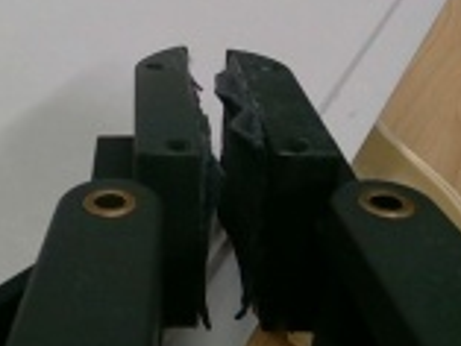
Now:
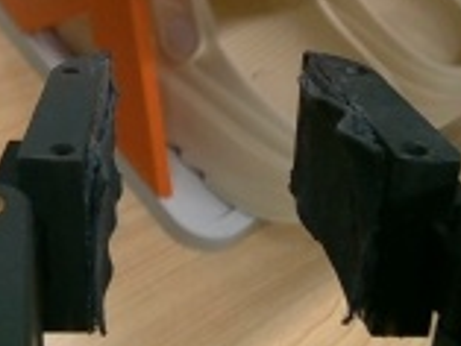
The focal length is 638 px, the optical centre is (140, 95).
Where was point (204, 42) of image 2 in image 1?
out of view
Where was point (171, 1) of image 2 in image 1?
out of view
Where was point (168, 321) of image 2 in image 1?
out of view
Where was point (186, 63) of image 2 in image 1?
out of view
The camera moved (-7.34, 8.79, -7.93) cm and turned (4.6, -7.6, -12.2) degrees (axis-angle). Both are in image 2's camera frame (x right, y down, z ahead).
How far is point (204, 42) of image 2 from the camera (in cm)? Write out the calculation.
Match in image 1: out of view, so can't triangulate
Estimated depth ≈ 26.2 cm
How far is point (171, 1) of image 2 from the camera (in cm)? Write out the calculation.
Match in image 1: out of view, so can't triangulate
Estimated depth ≈ 26.5 cm
